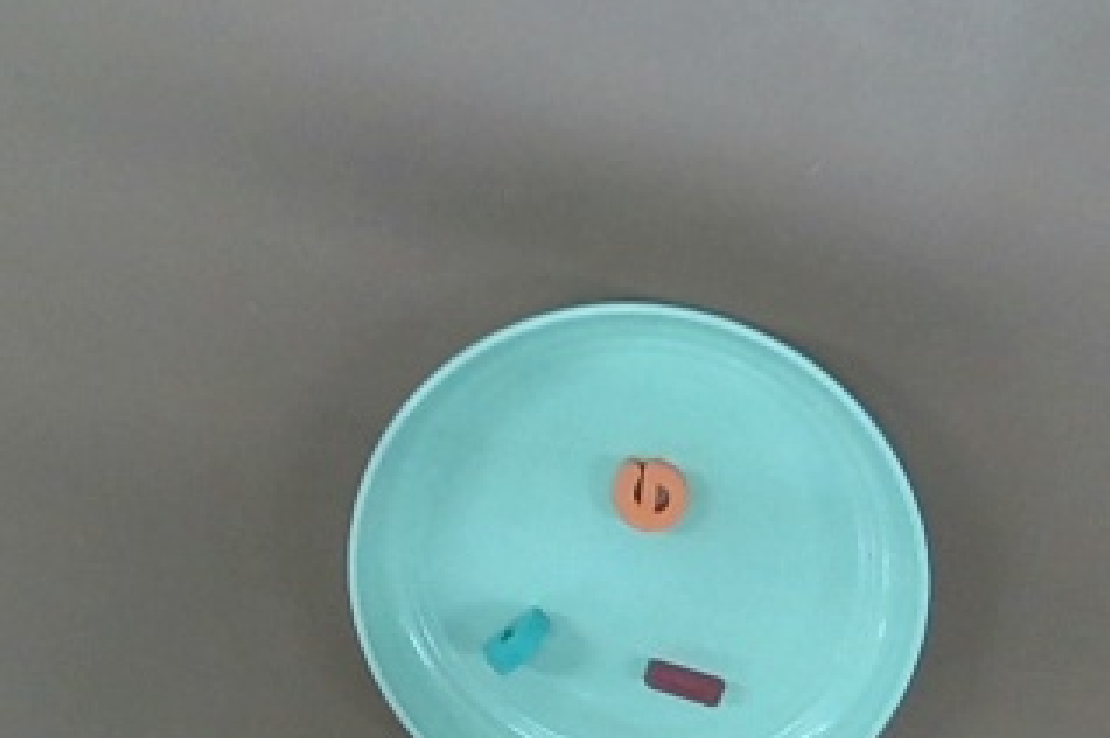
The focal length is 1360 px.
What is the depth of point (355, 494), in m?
0.48
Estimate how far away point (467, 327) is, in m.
0.46
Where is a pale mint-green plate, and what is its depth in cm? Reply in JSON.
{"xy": [789, 589], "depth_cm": 47.2}
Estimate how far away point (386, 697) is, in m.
0.50
